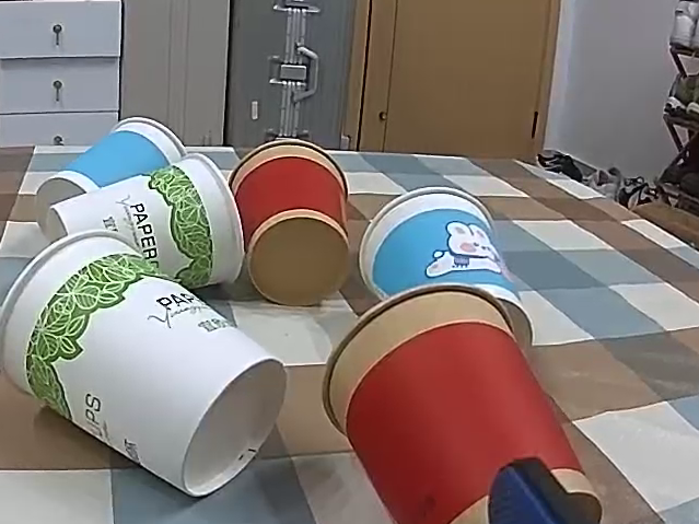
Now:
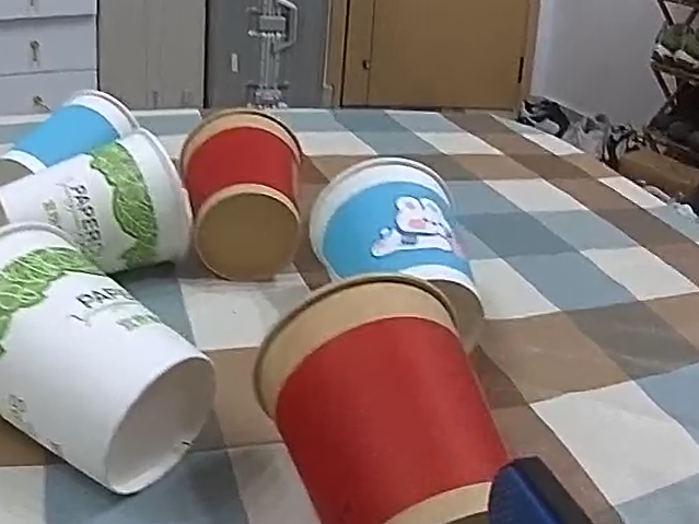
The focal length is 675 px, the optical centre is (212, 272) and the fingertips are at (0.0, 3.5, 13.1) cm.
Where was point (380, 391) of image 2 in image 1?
[450, 394]
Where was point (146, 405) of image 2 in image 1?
[224, 405]
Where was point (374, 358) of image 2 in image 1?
[445, 362]
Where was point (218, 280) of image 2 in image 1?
[268, 304]
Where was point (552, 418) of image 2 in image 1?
[594, 434]
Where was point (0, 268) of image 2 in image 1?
[76, 270]
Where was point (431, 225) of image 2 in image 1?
[481, 249]
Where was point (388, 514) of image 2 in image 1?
[459, 512]
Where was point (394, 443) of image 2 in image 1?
[464, 445]
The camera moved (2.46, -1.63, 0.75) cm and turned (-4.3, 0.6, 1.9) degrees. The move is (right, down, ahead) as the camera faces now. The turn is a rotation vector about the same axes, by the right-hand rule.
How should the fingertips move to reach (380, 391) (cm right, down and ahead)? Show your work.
Same point in image 1: (450, 394)
Lens distortion: too large to triangulate
Estimated depth ≈ 18.6 cm
Right of the camera ≈ 4.8 cm
Down from the camera ≈ 3.4 cm
Offset = (right, down, depth) - fingertips = (4.8, 3.4, 18.6) - (0.0, 3.5, 13.1) = (4.8, -0.1, 5.5) cm
Between the fingers? no
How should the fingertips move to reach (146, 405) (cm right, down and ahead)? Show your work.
Same point in image 1: (224, 405)
Lens distortion: small
Without the rotation = (224, 405) rotated by (4.3, -0.6, -1.9) degrees = (220, 353)
Shift in x = 220 - 146 = 74 px
Pixels from centre = 220 - 212 = 8 px
Depth = (focal length × move right - pixels from centre × move ahead) / shift = (675 × 2.46 - 8 × 0.75) / 74 = (1660.5 - 6) / 74 = 1654.5 / 74 = 22.4 cm
Right of the camera = (x - centre x) × depth / focal length = (146 - 212) × 22.4 / 675 = -2.2 cm
Down from the camera = (y - centre y) × depth / focal length = (405 - 272) × 22.4 / 675 = 4.4 cm
Offset = (right, down, depth) - fingertips = (-2.2, 4.4, 22.4) - (0.0, 3.5, 13.1) = (-2.2, 0.9, 9.3) cm
Between the fingers? no
